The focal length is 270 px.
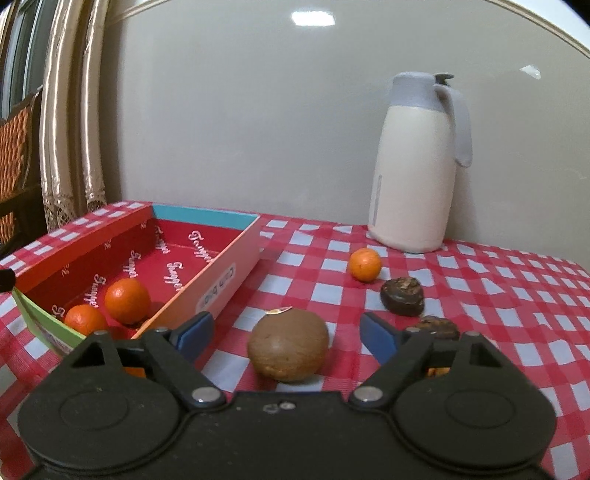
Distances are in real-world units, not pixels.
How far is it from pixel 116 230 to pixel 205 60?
417 mm

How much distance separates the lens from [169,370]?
0.065 metres

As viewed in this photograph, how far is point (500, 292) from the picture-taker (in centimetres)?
27.2

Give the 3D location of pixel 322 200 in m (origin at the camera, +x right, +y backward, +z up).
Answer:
(0.066, -0.522, 0.097)

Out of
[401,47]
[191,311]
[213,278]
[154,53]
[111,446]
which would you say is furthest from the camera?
[154,53]

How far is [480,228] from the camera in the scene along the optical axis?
45.2cm

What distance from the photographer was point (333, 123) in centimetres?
46.0

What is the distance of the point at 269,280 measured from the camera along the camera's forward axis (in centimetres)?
30.1

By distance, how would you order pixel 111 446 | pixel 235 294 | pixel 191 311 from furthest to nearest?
pixel 235 294, pixel 191 311, pixel 111 446

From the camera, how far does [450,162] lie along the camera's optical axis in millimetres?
319

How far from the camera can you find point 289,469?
0.119ft

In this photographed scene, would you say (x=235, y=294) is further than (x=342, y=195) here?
No

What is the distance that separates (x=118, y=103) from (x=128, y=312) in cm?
64.1

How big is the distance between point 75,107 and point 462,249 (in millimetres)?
921

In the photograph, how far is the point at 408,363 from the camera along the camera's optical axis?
68 millimetres

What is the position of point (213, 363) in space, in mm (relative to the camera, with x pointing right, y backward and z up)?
(-55, -186, -83)

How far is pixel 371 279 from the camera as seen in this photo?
29.4 centimetres

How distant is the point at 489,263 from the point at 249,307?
36.9cm

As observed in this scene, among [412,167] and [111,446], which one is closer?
[111,446]

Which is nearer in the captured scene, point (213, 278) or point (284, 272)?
point (213, 278)

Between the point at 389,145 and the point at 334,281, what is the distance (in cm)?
20.9

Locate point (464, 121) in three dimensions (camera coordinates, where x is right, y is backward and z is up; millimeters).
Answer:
(216, -259, 159)

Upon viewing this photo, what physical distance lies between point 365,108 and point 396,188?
7.38 inches
